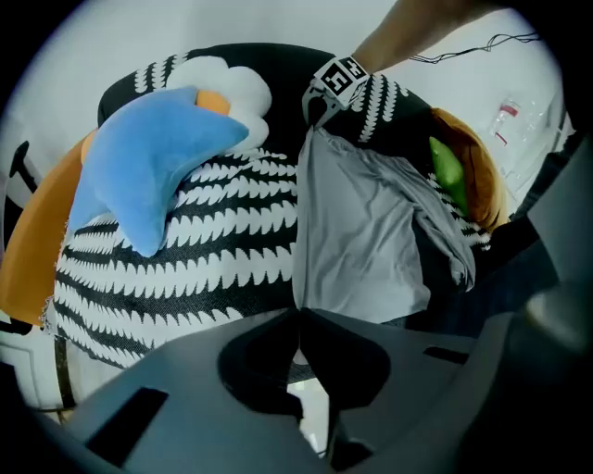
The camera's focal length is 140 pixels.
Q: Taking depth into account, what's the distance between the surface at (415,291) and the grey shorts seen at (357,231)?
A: 13.4 centimeters
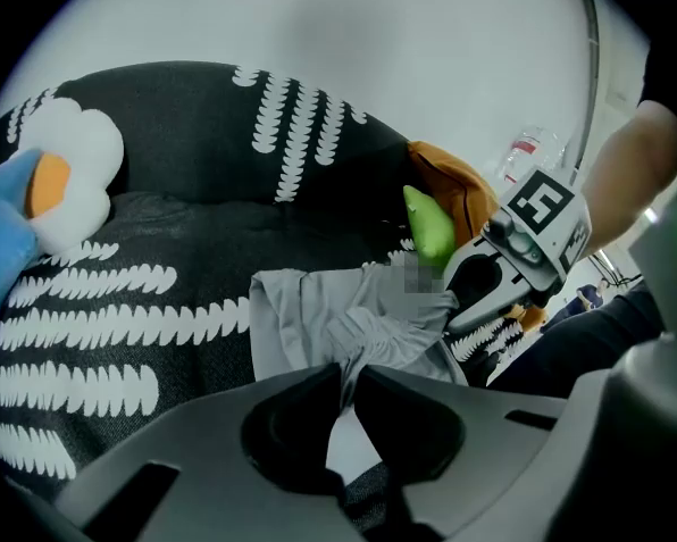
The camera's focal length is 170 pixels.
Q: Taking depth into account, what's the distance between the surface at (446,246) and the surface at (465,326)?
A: 27.5 centimeters
